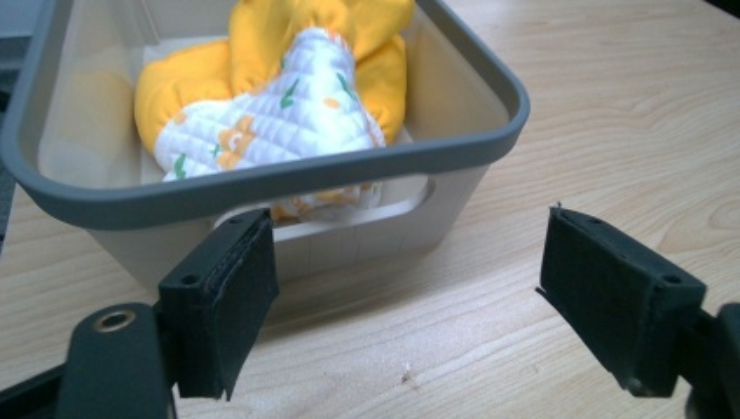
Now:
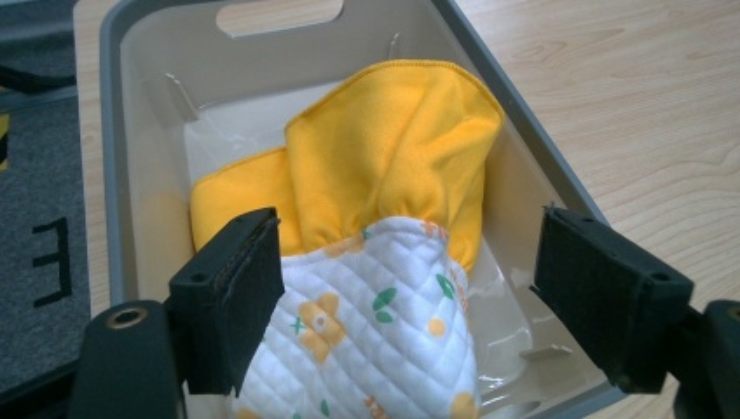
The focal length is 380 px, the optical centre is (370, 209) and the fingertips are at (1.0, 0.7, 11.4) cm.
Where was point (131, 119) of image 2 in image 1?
out of view
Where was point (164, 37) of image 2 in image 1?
out of view
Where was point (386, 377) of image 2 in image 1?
[284, 149]
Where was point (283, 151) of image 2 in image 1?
[226, 41]
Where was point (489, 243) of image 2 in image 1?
[409, 132]
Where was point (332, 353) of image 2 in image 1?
[242, 158]
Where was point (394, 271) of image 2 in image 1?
[300, 69]
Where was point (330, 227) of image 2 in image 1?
[257, 76]
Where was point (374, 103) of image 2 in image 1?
out of view
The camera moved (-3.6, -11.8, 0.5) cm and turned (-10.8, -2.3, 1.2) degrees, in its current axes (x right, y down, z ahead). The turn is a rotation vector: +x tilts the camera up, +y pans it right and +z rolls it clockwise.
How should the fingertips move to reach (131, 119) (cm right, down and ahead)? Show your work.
Match in image 1: out of view, so can't triangulate
Depth by eye ≈ 18.8 cm
Right of the camera = (x − centre x) × depth ÷ focal length = (131 − 370) × 18.8 ÷ 380 = -11.8 cm
Down from the camera = (y − centre y) × depth ÷ focal length = (119 − 209) × 18.8 ÷ 380 = -4.5 cm
From the fingertips = (right, down, depth) − fingertips = (-11.8, -4.5, 18.8) − (1.0, 0.7, 11.4) = (-12.8, -5.2, 7.4) cm
Would closing now pinch that exact spot? no
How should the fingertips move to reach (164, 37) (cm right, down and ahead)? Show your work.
Match in image 1: out of view, so can't triangulate
Depth by eye ≈ 22.8 cm
Right of the camera ≈ -12.5 cm
Down from the camera ≈ -10.5 cm
From the fingertips = (right, down, depth) − fingertips = (-12.5, -10.5, 22.8) − (1.0, 0.7, 11.4) = (-13.5, -11.2, 11.4) cm
Would closing now pinch that exact spot? no
